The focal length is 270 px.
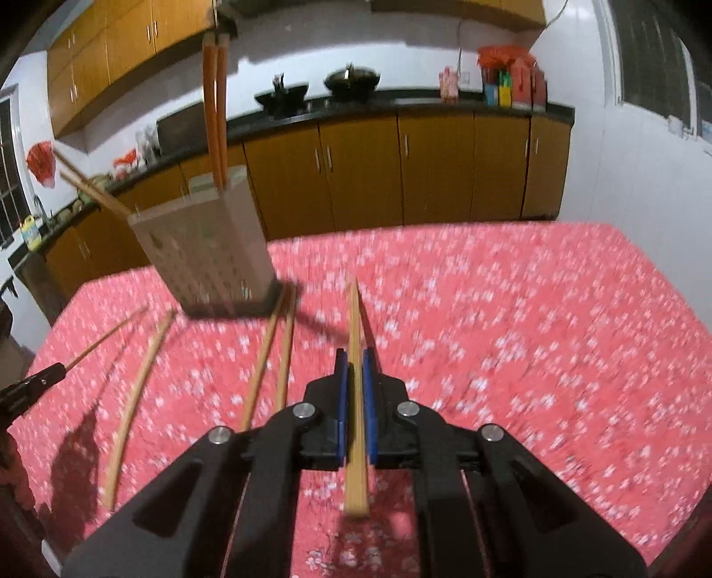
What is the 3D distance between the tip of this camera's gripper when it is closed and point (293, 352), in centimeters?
12.9

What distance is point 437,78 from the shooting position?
139.0cm

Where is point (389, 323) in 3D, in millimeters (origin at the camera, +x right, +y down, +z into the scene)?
(32, 32, 257)

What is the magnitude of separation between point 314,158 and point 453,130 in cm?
72.3

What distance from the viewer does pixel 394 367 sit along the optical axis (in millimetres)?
219

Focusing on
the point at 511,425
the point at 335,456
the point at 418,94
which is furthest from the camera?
the point at 418,94

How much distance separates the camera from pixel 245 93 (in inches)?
53.63

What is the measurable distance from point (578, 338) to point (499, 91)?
1875 millimetres

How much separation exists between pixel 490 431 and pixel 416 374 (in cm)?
14.8

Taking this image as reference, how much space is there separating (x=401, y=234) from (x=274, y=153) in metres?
1.093

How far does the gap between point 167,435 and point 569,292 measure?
44.9cm

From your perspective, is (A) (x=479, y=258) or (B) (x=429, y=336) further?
(A) (x=479, y=258)

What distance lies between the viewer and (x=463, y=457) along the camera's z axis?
6.3 cm

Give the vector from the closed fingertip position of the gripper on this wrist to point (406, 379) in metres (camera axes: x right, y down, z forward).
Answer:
(0.040, 0.035, 0.079)

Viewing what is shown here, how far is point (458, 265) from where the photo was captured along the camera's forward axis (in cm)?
31.6

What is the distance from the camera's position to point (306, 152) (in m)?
1.195

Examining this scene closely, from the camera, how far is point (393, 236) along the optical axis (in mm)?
378

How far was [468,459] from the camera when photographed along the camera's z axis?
6.3cm

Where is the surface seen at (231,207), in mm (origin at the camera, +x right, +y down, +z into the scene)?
(-102, -68, 202)

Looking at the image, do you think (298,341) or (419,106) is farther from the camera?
(419,106)

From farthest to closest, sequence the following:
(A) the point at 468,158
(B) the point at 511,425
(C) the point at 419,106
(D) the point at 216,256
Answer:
(A) the point at 468,158, (C) the point at 419,106, (D) the point at 216,256, (B) the point at 511,425

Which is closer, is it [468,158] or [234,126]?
[468,158]

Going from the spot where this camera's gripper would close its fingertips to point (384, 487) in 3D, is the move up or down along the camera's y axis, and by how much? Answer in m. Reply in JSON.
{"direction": "down", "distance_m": 0.092}

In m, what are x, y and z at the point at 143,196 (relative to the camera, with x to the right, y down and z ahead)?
(-1.236, -0.550, 1.177)

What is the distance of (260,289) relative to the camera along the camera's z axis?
0.868 ft

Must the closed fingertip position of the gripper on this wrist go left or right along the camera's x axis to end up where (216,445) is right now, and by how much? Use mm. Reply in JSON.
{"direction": "left", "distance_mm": 40}

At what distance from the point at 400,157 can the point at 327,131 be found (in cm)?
38.7
